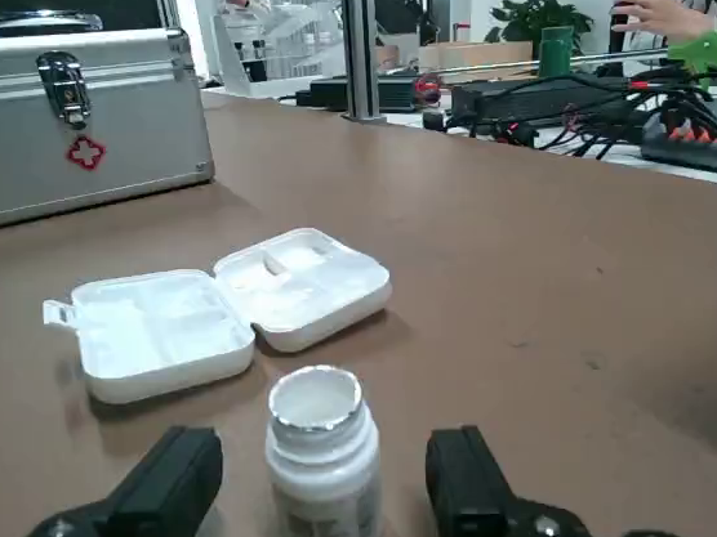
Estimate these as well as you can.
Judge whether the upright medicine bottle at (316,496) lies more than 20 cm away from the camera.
no
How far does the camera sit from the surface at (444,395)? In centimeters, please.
21.4
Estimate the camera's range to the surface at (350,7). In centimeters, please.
77.0
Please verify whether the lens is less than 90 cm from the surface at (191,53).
yes
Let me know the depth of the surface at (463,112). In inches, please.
30.2
